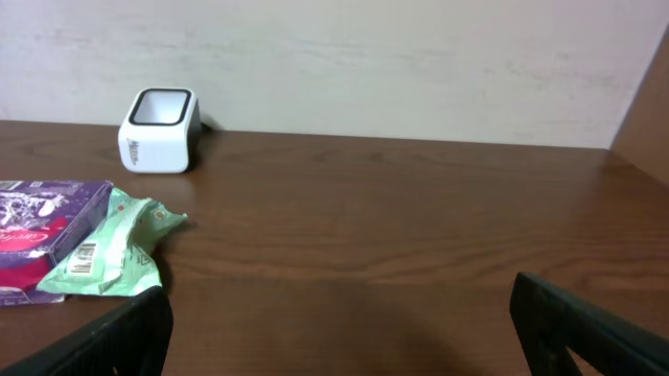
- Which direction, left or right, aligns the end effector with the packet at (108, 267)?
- Hmm, left.
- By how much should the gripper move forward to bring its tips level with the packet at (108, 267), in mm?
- 144 mm from the fingertips.
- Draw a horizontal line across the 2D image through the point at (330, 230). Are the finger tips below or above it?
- In the 2D image, the finger tips are below the point at (330, 230).
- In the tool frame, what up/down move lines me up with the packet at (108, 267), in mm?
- It's 99 mm down in the gripper's frame.
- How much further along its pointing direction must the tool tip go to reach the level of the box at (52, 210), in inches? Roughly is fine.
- Still 7 in.
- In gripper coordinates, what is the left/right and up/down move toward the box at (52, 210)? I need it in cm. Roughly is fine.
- Move the gripper 24 cm left and 7 cm down.
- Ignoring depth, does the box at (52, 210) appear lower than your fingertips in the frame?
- No.
